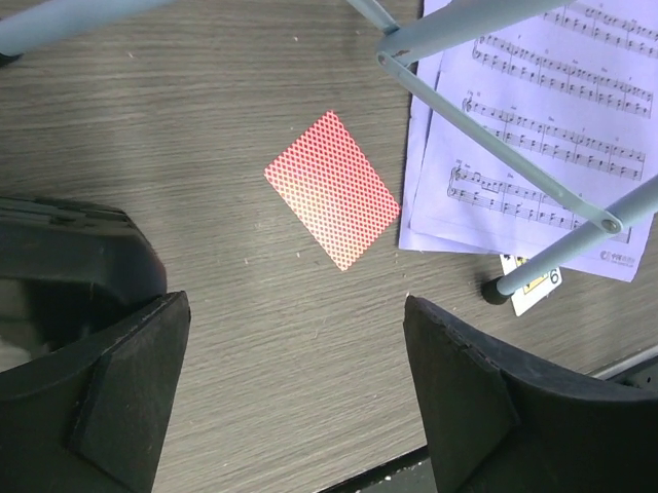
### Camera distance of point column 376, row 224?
approx. 30.9 cm

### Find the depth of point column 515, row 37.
approx. 34.3 cm

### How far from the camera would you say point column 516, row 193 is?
approx. 34.4 cm

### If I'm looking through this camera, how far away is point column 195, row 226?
approx. 25.0 cm

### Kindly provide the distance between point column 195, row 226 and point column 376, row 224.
approx. 12.4 cm

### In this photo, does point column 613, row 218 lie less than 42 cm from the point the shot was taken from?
yes

